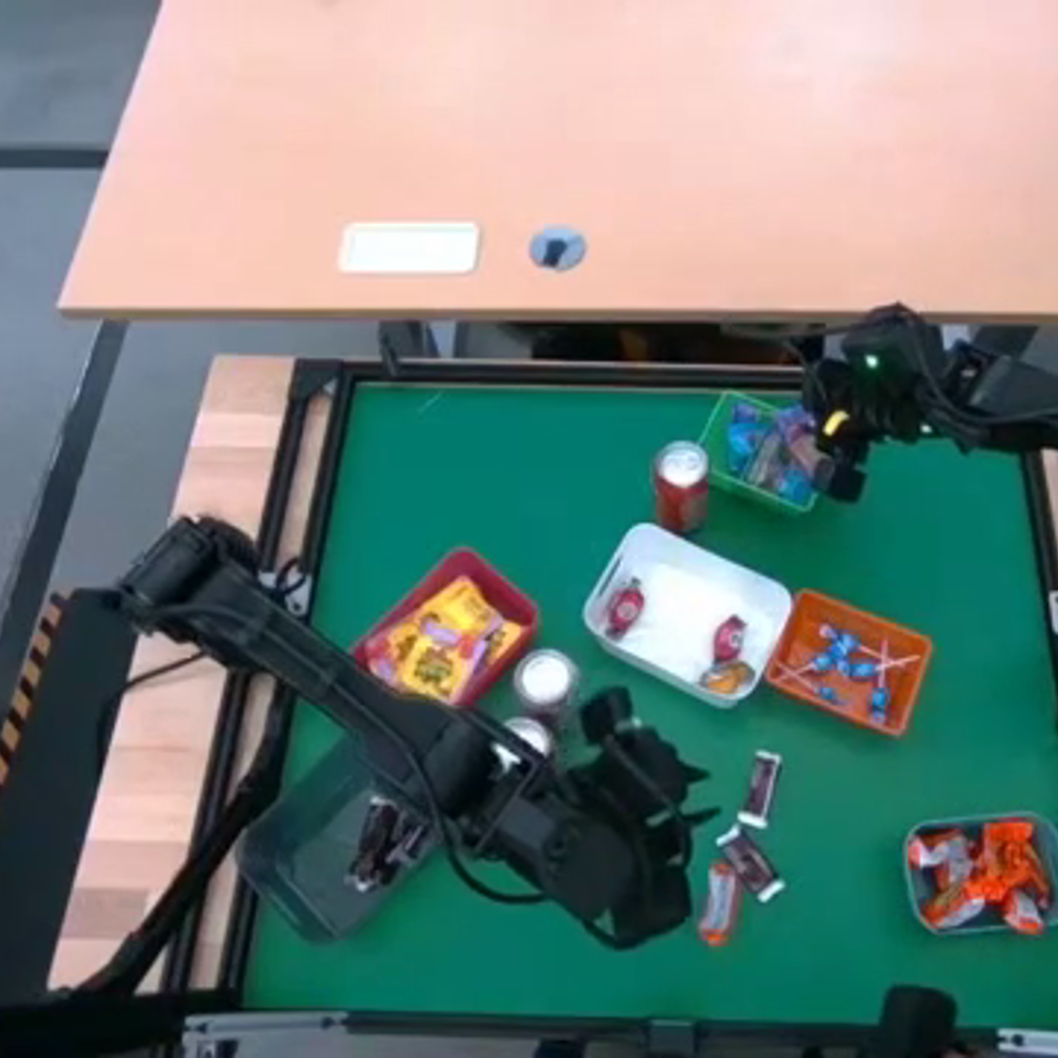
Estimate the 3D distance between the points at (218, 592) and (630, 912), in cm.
36.7
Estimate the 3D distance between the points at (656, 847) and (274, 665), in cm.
29.9
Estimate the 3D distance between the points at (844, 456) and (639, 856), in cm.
44.1
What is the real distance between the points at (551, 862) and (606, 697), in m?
0.182
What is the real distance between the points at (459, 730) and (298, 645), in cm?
12.2
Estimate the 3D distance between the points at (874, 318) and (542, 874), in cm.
54.2
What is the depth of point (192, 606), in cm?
61.9
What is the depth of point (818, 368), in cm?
88.4
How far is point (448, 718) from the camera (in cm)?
62.0
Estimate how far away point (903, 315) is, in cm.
80.2
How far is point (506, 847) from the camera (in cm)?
61.0
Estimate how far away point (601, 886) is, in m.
0.592
